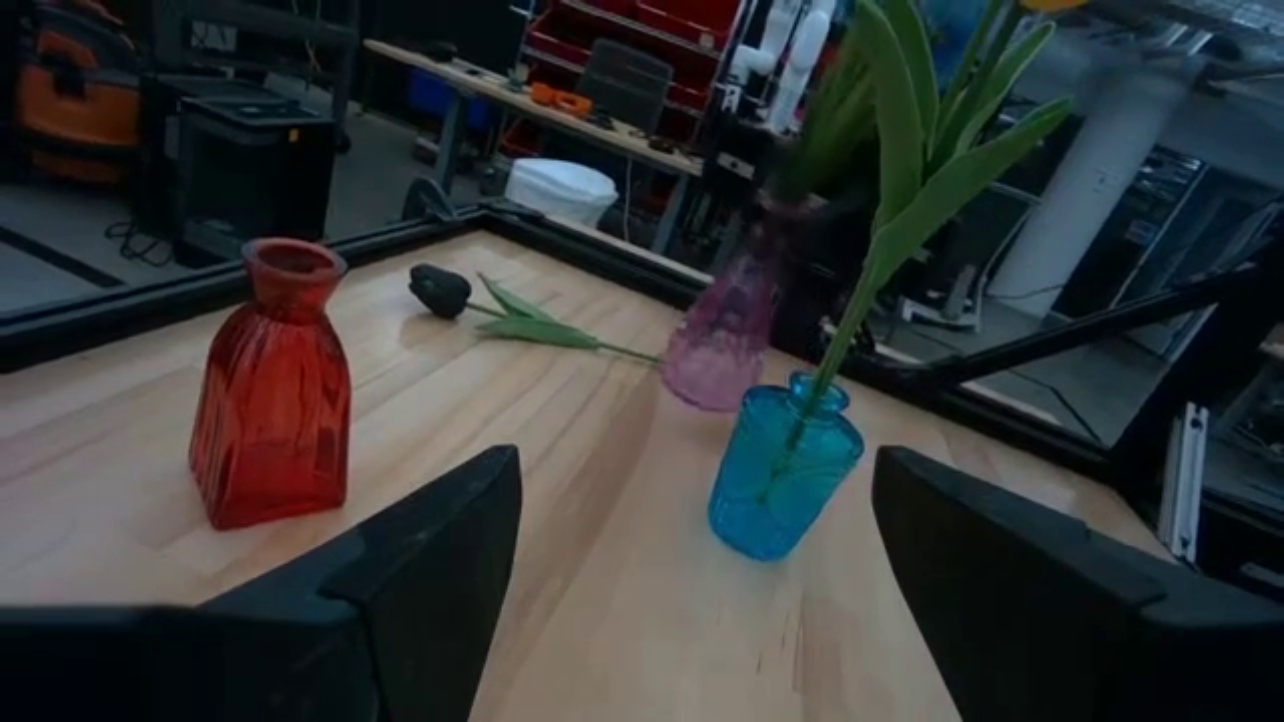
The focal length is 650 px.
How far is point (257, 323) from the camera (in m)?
0.248
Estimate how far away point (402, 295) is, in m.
0.505
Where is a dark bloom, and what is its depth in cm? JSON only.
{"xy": [438, 291], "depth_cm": 48.7}
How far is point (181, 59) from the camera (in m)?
2.688
